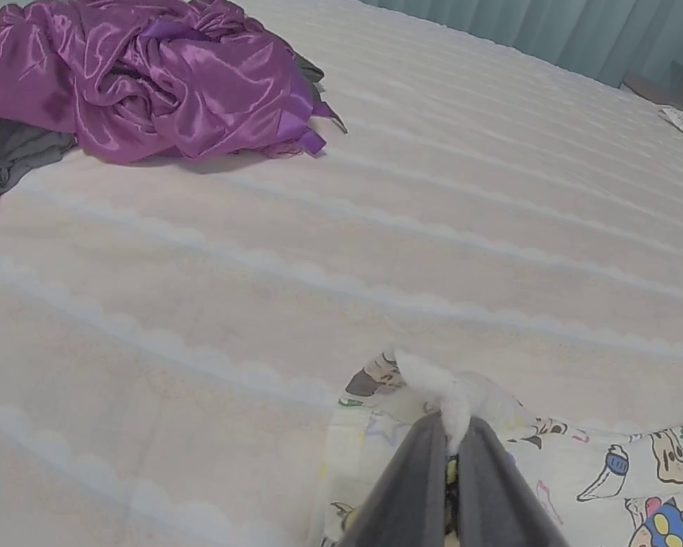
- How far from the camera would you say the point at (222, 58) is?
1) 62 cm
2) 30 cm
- 2
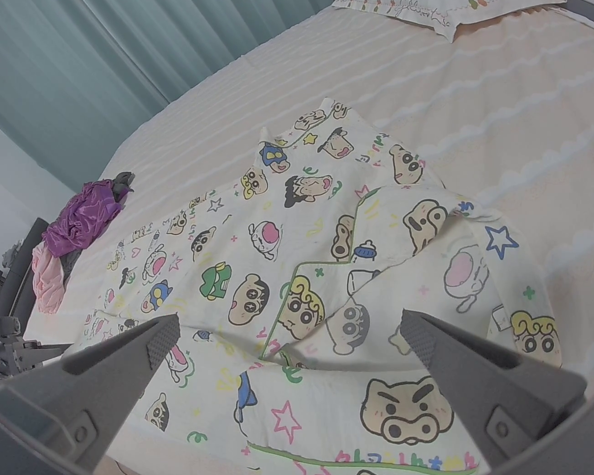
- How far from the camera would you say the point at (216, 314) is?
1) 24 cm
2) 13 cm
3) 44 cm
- 1
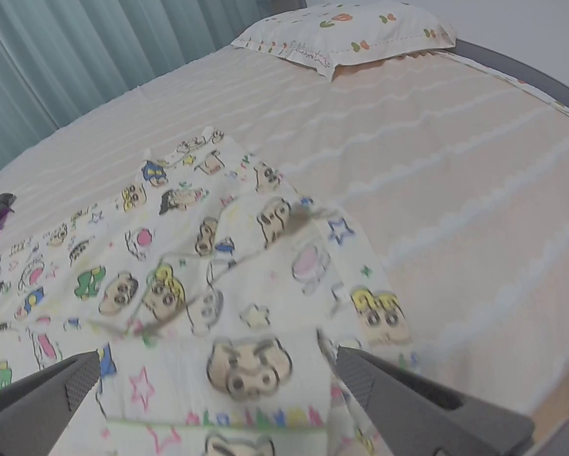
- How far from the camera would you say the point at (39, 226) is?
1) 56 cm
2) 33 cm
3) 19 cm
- 2
